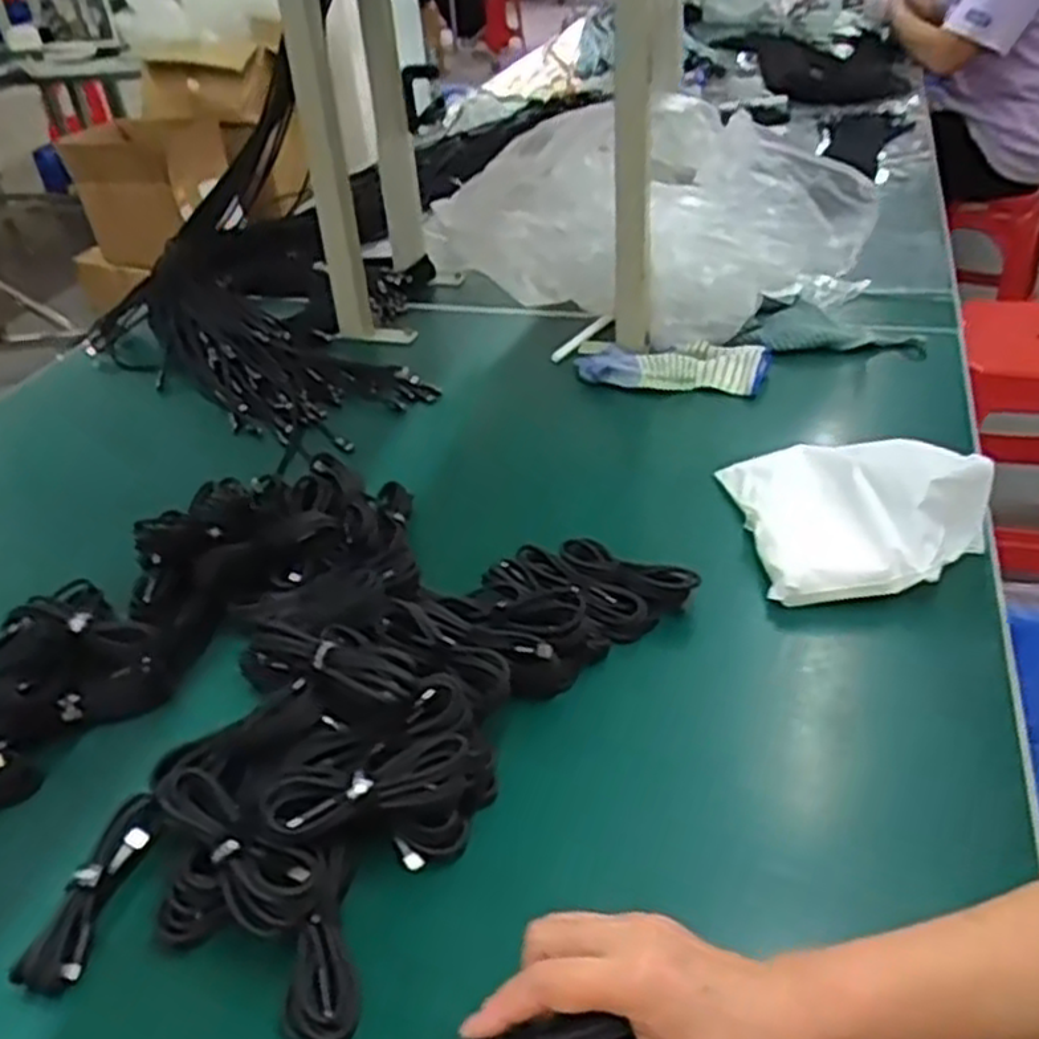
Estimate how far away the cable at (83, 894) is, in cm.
50.9
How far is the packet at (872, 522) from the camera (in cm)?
72.6
